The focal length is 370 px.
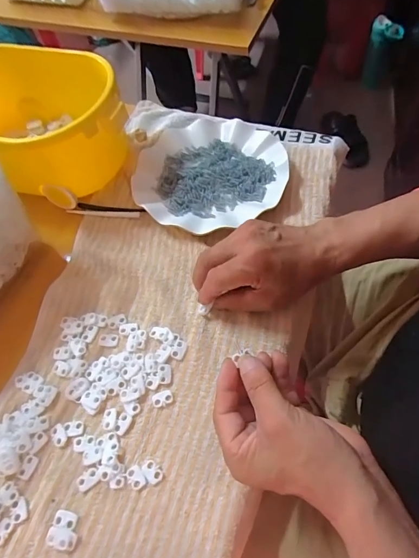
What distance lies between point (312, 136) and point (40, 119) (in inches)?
14.96

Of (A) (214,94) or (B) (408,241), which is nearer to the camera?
(B) (408,241)

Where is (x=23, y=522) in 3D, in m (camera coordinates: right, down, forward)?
(-0.145, 0.194, 0.298)

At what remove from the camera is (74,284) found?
1.348 feet

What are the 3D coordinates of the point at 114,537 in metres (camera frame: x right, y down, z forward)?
(-0.072, 0.201, 0.283)

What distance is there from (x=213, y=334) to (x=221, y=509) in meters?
0.151

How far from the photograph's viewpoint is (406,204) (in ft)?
1.149

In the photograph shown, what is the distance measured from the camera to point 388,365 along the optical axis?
34.7cm

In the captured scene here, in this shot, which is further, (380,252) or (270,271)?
(380,252)

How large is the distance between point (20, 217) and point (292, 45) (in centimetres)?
125.8

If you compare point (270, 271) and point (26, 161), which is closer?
point (270, 271)

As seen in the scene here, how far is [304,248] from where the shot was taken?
0.330 m

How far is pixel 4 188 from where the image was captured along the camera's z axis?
0.370 m

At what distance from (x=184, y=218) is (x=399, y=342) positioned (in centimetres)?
26.8

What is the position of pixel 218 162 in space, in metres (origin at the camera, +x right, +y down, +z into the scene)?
(0.015, -0.146, 0.472)

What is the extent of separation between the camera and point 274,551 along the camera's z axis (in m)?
0.299

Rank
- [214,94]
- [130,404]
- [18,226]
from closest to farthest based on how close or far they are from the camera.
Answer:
[130,404], [18,226], [214,94]

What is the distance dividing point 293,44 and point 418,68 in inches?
17.94

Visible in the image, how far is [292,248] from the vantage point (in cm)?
32.4

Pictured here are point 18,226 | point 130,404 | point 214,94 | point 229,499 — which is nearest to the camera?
point 229,499

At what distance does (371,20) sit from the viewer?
124.4 cm

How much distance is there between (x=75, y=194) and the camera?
1.521 ft

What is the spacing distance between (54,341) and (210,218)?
0.208 m
